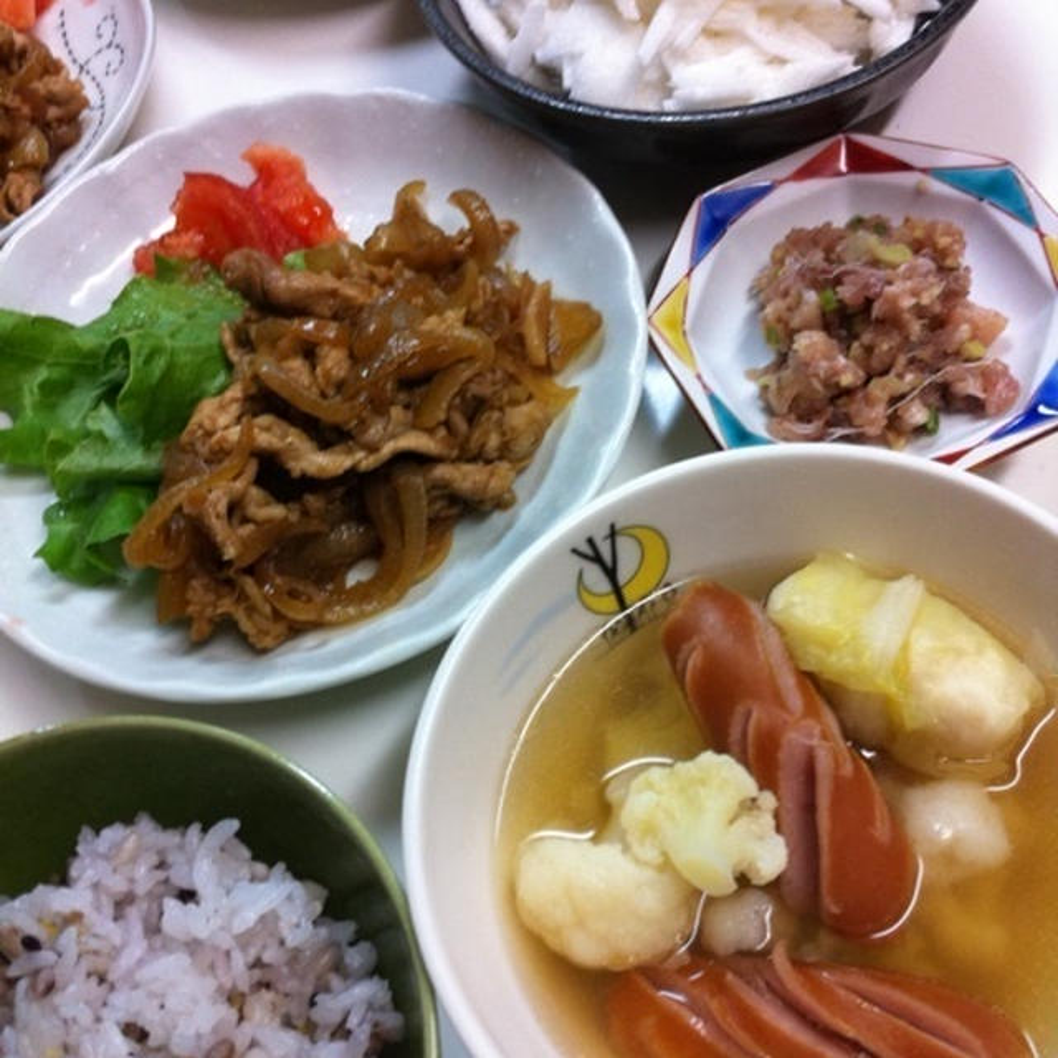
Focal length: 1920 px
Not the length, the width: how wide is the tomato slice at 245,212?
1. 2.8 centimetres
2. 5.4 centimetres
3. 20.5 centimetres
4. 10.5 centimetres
2
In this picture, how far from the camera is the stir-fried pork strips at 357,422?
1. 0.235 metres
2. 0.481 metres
2
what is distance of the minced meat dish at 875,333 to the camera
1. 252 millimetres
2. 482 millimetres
2
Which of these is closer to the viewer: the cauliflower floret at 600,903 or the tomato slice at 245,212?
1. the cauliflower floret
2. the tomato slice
1
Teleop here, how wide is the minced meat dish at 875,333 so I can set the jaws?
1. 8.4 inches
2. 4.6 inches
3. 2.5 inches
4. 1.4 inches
3
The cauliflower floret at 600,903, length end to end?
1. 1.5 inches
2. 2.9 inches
1
